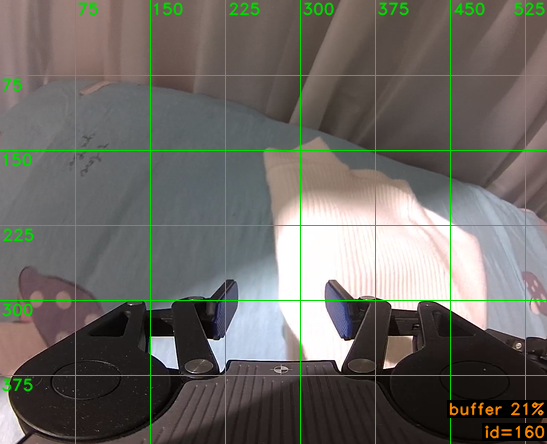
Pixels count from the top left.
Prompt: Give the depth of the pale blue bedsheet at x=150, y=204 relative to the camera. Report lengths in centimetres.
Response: 24.5

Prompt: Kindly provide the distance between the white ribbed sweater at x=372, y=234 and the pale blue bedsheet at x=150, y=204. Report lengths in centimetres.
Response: 20.1

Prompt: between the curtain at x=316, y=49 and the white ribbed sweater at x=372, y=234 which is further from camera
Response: curtain

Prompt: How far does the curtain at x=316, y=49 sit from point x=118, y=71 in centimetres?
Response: 34.0

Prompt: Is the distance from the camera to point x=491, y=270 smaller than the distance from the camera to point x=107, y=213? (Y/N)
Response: N

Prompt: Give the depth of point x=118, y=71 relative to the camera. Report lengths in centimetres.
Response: 37.7

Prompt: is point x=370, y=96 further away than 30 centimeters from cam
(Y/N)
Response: Y

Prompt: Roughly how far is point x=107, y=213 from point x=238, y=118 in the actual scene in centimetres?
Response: 22.3

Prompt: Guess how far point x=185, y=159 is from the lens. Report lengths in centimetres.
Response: 29.3

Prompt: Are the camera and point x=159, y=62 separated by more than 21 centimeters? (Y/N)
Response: Y

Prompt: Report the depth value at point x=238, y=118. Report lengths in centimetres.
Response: 36.7

